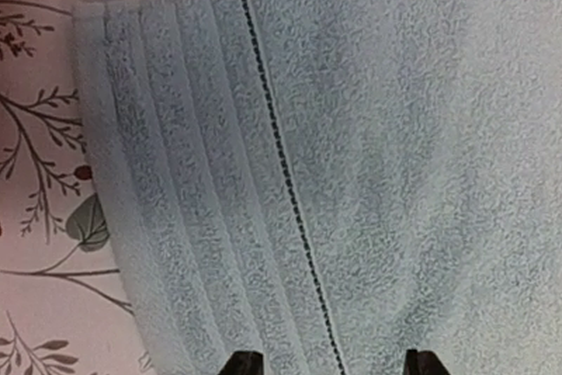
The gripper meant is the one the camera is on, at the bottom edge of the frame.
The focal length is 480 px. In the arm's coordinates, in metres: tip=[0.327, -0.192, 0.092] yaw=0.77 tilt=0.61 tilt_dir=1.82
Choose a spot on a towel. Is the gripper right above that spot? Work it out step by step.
Towel: at (498, 156)
Where the gripper would land: (260, 280)
Offset right in the image: about 0.110 m
Offset up in the image: about 0.048 m
Image right, in the arm's axes = (cos(yaw), sin(yaw)) = (cos(0.77), sin(0.77)) = (0.718, 0.696)
Image up, in the arm's axes = (-sin(yaw), cos(yaw)) = (-0.696, 0.718)
Move = offset right * image right + offset up * image up = 0.110 * (0.718, 0.696) + 0.048 * (-0.696, 0.718) = (0.046, 0.111) m
Goal = tip + move = (0.327, -0.192) + (0.046, 0.111) = (0.373, -0.081) m
Distance to move = sqrt(0.046^2 + 0.111^2) = 0.120 m
Lined up (within 0.02 m)? 0.120 >= 0.02, so no
